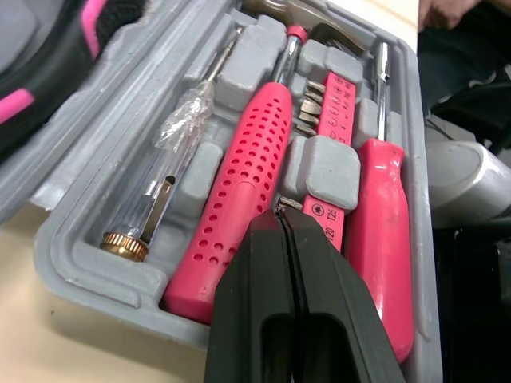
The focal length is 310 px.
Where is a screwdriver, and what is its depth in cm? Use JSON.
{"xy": [242, 193], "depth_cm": 10.0}
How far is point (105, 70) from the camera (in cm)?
10.8
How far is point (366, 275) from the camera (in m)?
0.10
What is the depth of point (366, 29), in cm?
19.2
